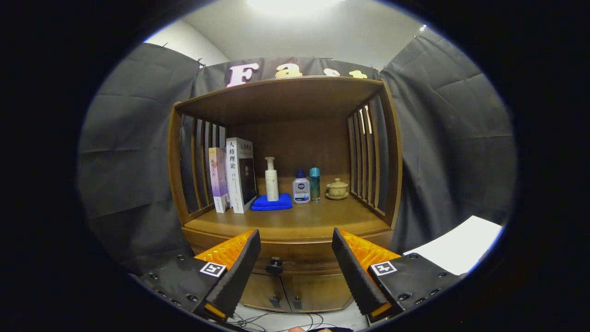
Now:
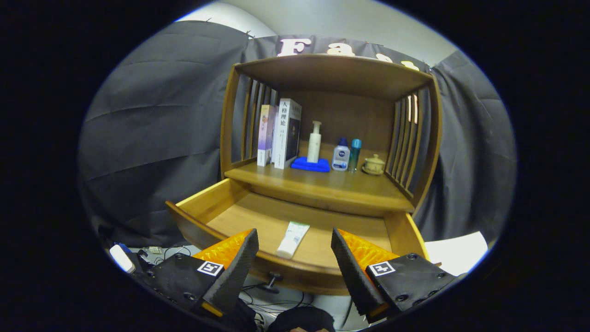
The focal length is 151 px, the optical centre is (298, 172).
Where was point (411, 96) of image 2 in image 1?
[362, 108]
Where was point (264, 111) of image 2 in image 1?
[212, 155]
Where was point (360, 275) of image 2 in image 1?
on the gripper
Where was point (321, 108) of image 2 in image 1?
[273, 140]
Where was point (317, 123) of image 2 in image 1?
[270, 159]
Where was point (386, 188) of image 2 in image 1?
[354, 212]
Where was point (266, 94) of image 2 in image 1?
[213, 133]
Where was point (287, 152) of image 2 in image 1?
[245, 195]
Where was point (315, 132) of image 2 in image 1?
[270, 168]
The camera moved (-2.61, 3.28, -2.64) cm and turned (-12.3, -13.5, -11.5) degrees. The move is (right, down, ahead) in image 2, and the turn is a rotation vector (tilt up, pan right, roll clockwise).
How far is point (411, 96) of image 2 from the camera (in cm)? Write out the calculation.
Match in image 1: (362, 108)
Lens distortion: too large to triangulate
Depth by eye: about 32.9 cm
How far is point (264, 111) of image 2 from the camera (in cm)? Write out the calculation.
Match in image 1: (212, 155)
Lens distortion: too large to triangulate
Depth by eye: about 45.7 cm
